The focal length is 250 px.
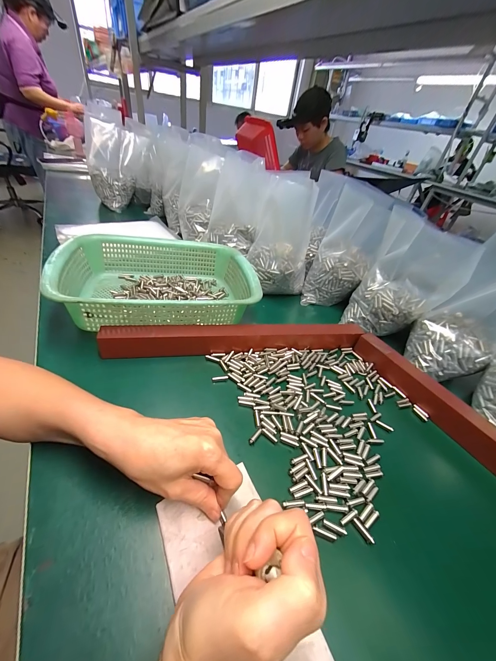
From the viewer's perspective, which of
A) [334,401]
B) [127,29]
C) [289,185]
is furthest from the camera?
[127,29]

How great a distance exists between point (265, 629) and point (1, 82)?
8.605ft

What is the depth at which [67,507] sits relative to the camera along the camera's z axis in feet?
0.694

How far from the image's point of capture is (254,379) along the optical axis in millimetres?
349

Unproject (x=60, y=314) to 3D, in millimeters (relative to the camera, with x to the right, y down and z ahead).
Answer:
(-256, -22, 346)

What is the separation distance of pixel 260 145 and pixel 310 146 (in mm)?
371

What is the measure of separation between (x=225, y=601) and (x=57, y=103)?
88.53 inches

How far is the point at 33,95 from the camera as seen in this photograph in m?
1.470

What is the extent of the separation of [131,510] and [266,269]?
411 mm

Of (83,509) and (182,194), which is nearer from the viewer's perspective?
(83,509)

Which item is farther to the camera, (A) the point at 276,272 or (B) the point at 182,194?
(B) the point at 182,194

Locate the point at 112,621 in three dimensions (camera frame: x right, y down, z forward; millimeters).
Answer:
(-91, 196, 170)

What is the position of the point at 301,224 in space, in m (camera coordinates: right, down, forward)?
(0.103, -0.204, 0.487)

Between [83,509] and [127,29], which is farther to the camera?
[127,29]

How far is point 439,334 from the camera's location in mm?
381

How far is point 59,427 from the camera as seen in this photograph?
21.2 centimetres

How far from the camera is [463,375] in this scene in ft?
1.233

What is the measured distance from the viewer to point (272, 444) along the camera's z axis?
0.936 feet

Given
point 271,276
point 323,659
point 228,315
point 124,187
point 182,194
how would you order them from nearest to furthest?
point 323,659, point 228,315, point 271,276, point 182,194, point 124,187

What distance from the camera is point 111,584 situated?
0.602ft

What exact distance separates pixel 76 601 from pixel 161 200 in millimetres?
843

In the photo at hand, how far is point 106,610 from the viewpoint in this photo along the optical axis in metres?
0.173

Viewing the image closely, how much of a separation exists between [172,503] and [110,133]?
933 mm
